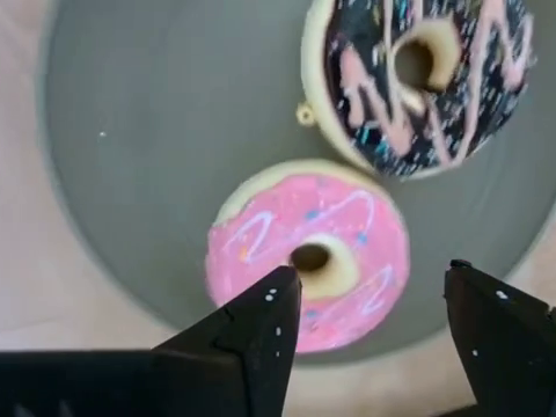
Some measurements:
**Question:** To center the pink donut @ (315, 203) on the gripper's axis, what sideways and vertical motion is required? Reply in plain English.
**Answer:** That's 0.017 metres to the left and 0.013 metres up.

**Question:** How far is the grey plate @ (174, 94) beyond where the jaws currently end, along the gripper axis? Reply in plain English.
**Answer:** Estimated 0.055 metres.

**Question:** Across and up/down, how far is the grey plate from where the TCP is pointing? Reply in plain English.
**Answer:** Translate 0.073 metres to the left and 0.047 metres up.

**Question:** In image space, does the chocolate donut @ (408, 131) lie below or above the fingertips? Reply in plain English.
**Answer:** The chocolate donut @ (408, 131) appears above the fingertips in the photo.

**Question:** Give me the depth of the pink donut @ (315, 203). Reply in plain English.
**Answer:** Close to 0.128 metres.

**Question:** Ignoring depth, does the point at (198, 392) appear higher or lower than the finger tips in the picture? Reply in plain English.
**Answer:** The point at (198, 392) is lower in the picture.

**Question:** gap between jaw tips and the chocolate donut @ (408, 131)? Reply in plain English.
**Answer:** The fingertips are 0.054 metres from the chocolate donut @ (408, 131).

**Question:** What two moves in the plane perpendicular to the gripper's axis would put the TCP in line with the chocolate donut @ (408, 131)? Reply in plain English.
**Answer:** To center the chocolate donut @ (408, 131) on the tool axis, the gripper moves 0.015 metres to the right and 0.035 metres up.

